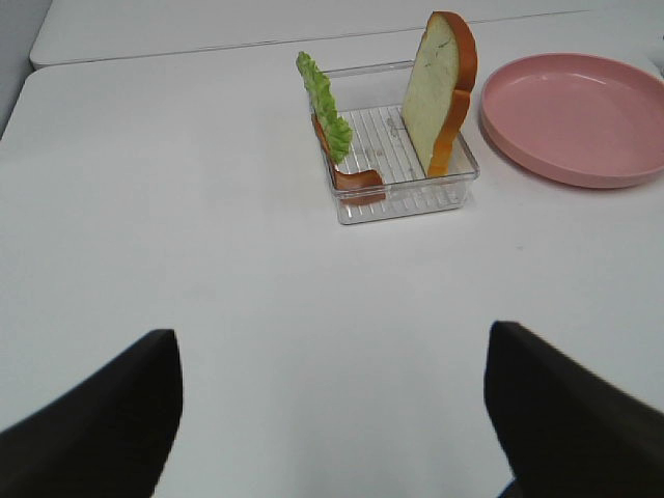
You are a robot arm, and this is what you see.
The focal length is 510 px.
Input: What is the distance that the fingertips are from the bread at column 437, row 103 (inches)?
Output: Something like 15.7 in.
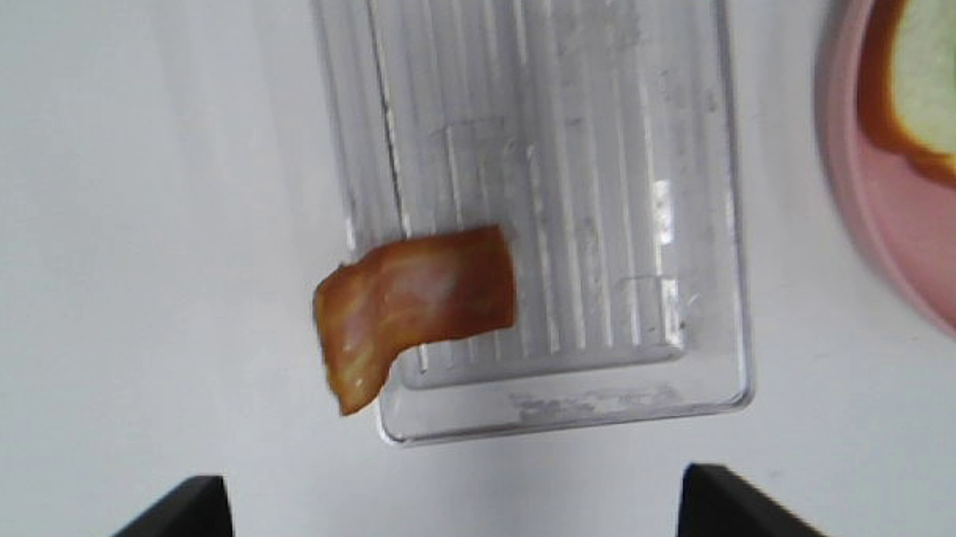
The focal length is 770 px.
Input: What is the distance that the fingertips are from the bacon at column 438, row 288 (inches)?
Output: Something like 7.4 in.
